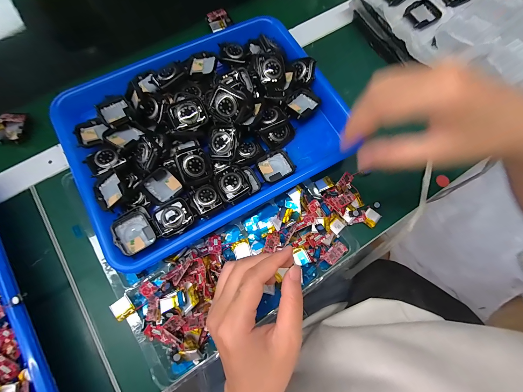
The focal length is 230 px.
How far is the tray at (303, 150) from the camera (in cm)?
28.6
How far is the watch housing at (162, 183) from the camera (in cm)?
26.7
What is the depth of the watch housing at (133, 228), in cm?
25.4
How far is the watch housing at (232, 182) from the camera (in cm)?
27.2
